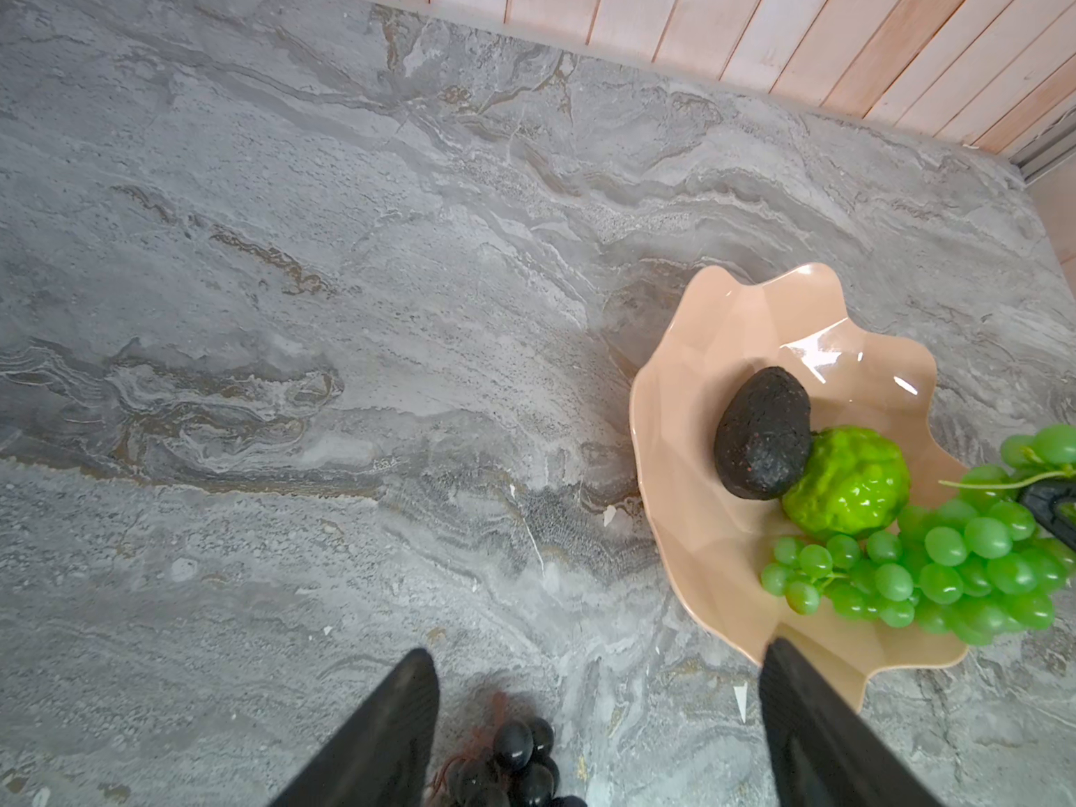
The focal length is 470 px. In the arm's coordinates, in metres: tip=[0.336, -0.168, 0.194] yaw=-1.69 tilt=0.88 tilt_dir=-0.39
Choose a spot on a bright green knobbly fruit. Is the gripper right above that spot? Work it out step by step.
Bright green knobbly fruit: pixel (847, 479)
Where the gripper would land: (491, 627)
Offset right in the picture: about 0.193 m
Offset up in the picture: about 0.072 m
Picture right, in the arm's axes = (cos(yaw), sin(yaw)) = (cos(-1.69), sin(-1.69)) = (-0.119, -0.993)
Picture up, in the arm's axes = (-sin(yaw), cos(yaw)) = (0.993, -0.119)
Move = offset right * picture right + offset up * picture up = 0.193 * (-0.119, -0.993) + 0.072 * (0.993, -0.119) = (0.049, -0.200) m
Target = tip + move = (0.336, -0.168) + (0.049, -0.200) = (0.385, -0.368) m
Length of the move = sqrt(0.049^2 + (-0.200)^2) = 0.206 m
Lined up (within 0.02 m)? 0.206 >= 0.02, so no
